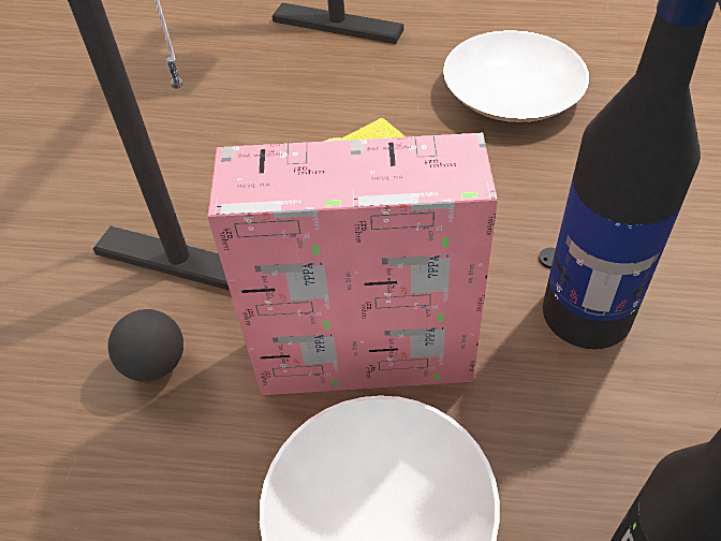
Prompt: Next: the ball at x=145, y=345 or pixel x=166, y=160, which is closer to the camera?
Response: The ball at x=145, y=345

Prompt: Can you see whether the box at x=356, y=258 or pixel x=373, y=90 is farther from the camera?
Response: Pixel x=373, y=90

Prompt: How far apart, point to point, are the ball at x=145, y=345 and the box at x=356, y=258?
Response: 19.8 centimetres

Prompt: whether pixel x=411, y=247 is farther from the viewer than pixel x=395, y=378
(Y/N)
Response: N

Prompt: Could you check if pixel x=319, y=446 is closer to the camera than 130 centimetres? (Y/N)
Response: Y

